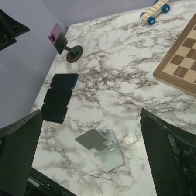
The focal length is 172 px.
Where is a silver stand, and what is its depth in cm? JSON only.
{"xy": [98, 146], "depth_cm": 45.8}
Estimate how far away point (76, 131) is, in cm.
59.5
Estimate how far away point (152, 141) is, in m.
0.112
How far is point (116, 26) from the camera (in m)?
0.726
